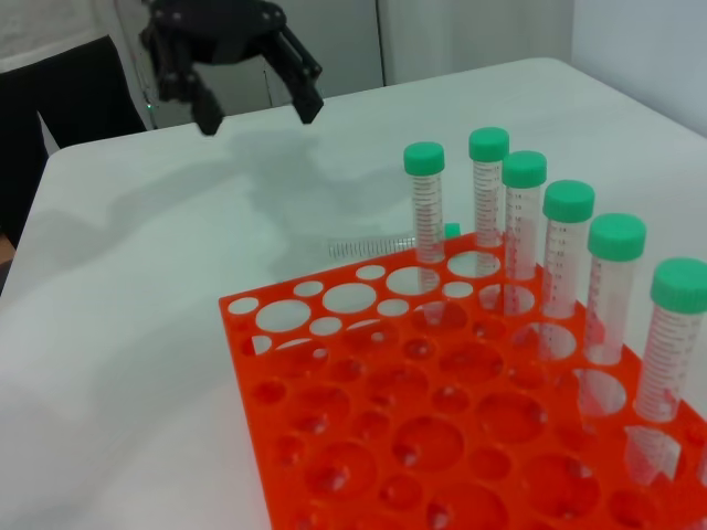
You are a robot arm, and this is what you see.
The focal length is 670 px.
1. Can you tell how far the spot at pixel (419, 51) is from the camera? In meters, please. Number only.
1.486
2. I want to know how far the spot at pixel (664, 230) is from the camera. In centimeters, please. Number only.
49.5
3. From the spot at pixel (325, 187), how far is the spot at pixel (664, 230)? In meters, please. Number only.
0.290
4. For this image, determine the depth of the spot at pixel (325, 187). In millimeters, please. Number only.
623
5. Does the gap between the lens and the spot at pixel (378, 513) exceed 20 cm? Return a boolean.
true
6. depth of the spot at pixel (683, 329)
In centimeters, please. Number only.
24.8
